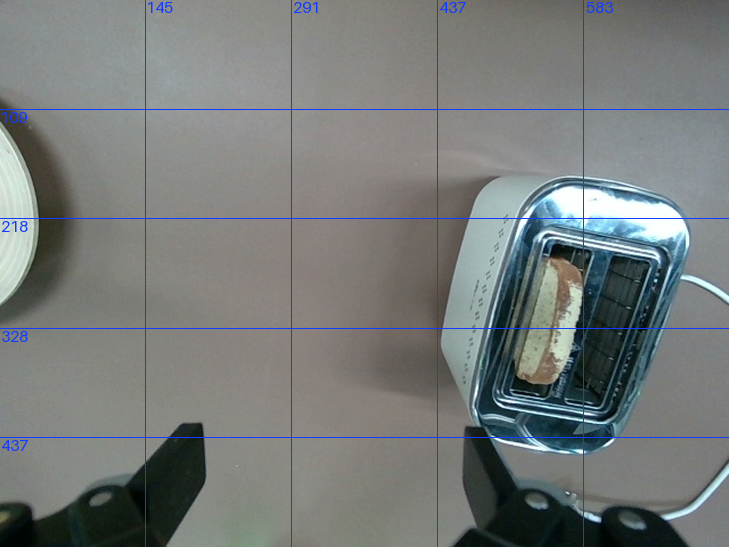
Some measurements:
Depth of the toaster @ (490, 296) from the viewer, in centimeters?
39.0 centimetres

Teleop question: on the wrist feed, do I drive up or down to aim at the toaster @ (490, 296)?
up

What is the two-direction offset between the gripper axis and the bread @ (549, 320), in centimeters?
right: 15.3 centimetres, up: 0.4 centimetres

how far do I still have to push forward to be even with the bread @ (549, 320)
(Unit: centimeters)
17.6 centimetres

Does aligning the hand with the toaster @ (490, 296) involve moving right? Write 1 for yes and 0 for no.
1

